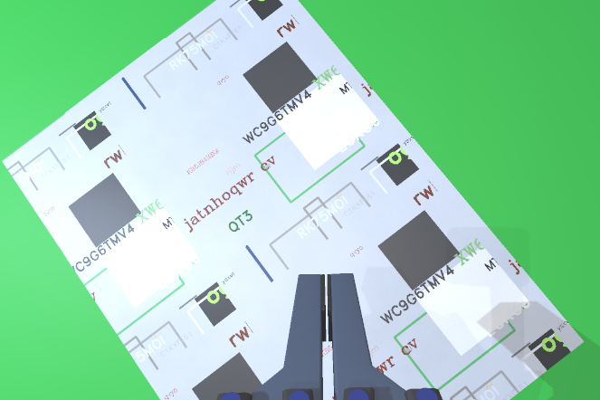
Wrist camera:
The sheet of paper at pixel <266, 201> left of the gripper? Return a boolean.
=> true
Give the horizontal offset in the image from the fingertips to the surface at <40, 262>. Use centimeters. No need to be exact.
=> 17 cm left
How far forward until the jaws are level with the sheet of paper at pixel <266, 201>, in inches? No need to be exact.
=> 4 in
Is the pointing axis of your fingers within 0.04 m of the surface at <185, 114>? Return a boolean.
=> false
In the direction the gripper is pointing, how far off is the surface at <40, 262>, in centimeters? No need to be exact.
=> 8 cm
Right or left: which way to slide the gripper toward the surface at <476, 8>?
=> right
